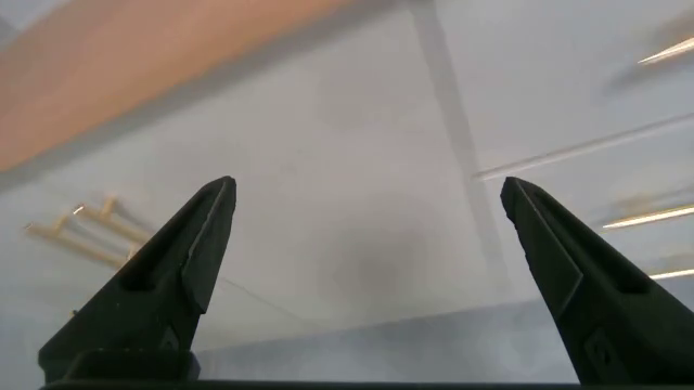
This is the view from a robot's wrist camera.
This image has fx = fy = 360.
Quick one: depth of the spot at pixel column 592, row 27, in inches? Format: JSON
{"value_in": 8.2}
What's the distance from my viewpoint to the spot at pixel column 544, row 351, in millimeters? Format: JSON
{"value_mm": 685}
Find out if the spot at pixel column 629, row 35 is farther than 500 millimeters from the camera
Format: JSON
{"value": false}
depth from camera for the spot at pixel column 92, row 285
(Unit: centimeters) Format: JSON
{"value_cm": 49.9}
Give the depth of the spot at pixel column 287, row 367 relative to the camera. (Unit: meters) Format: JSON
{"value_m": 0.909}
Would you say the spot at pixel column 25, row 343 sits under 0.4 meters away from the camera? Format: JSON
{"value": false}
